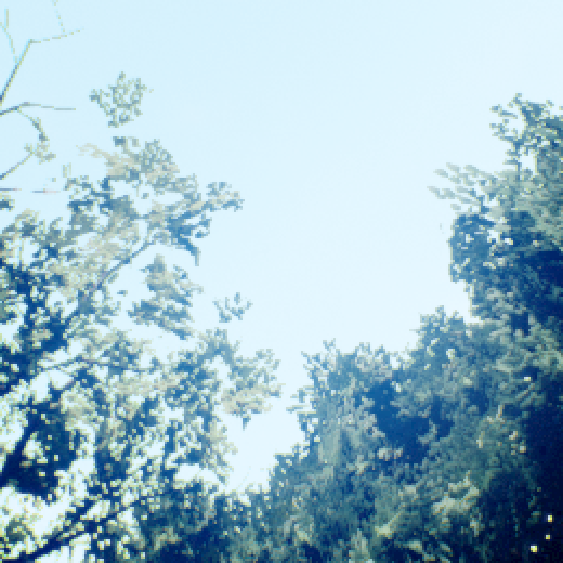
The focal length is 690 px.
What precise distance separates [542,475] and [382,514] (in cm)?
993

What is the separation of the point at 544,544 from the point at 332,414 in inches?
551

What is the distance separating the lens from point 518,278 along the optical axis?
3033cm

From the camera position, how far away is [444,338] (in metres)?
53.3

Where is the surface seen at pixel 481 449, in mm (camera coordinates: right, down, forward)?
(10376, 8456, 35642)

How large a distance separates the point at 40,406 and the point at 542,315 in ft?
64.7

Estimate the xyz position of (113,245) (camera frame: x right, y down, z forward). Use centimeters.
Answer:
(-368, -85, 1568)

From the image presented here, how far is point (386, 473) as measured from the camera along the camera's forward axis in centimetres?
4495

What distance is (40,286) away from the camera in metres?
16.3

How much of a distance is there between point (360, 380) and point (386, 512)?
12.2 m

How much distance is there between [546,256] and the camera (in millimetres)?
27048

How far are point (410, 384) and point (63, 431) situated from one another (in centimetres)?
3454

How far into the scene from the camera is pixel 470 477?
38.7 metres

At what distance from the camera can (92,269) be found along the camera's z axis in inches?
655

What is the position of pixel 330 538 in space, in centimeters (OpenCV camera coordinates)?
(266, 1300, 3653)

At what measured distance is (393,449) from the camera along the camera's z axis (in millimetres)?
45754

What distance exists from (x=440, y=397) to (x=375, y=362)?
4.71 metres

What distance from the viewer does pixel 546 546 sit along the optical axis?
131 ft
